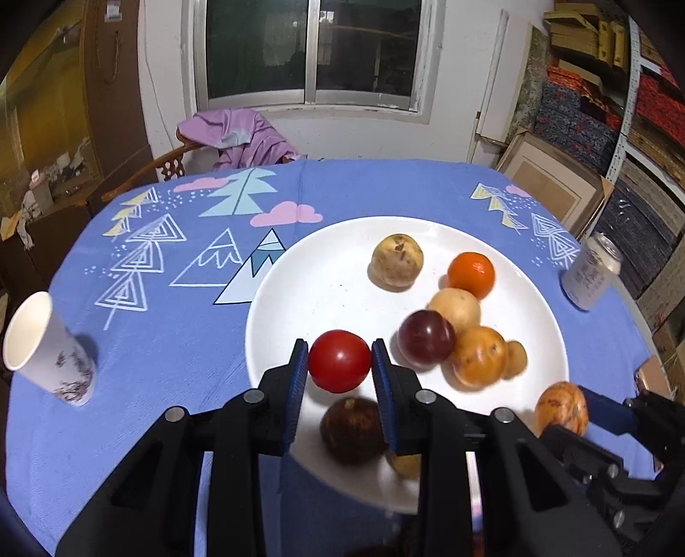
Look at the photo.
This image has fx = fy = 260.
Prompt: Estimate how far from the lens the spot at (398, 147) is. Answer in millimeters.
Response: 1174 mm.

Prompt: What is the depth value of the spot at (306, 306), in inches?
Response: 8.2 in.

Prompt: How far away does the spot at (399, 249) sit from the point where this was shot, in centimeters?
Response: 21.4 cm.

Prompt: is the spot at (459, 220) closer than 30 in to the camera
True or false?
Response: True.

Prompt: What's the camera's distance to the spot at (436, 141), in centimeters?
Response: 116.4 cm.

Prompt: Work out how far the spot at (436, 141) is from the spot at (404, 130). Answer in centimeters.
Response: 19.4 cm.

